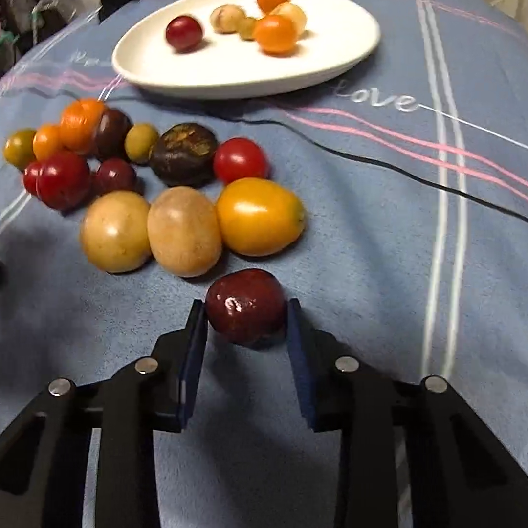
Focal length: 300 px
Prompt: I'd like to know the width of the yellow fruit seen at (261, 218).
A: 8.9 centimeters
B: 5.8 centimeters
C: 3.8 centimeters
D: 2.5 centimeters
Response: C

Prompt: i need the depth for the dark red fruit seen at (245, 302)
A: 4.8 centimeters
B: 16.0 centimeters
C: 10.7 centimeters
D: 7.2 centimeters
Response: C

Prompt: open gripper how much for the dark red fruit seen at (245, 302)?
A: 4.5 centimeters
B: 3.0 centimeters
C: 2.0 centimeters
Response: B

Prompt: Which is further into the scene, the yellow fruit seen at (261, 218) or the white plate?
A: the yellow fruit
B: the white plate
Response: B

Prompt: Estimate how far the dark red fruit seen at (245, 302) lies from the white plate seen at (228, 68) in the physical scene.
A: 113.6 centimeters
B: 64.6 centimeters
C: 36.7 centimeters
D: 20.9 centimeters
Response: D

